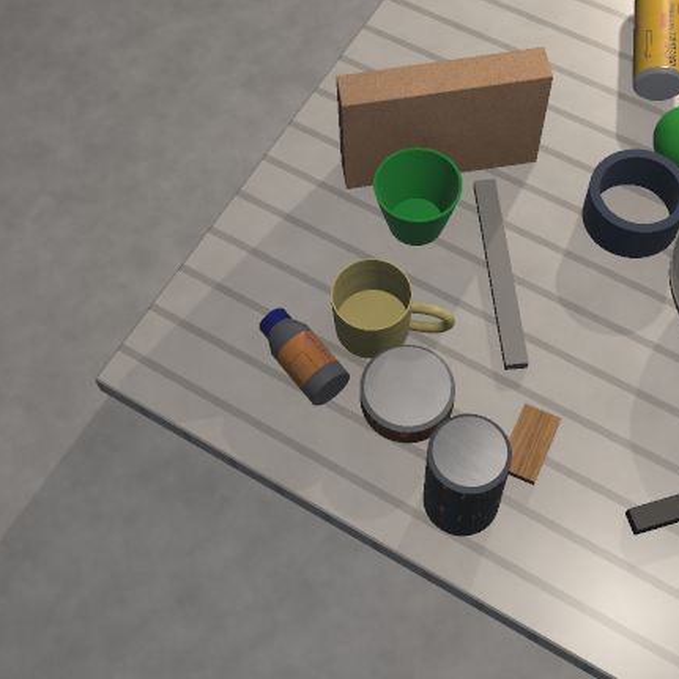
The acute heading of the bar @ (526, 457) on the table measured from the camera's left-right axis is 64 degrees.
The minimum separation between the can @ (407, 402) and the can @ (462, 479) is 29 mm.
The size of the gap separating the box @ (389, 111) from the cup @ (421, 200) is 8 mm.
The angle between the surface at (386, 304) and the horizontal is 1 degree.
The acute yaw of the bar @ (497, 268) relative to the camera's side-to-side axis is 85 degrees.
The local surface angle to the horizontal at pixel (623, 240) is 90 degrees.
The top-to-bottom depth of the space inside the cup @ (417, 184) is 63 mm.
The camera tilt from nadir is 26 degrees.
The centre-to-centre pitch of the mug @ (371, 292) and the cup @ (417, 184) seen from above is 122 mm.
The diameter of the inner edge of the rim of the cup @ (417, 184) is 78 mm.
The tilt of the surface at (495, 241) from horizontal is 0 degrees.
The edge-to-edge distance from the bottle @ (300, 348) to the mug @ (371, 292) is 19 mm.
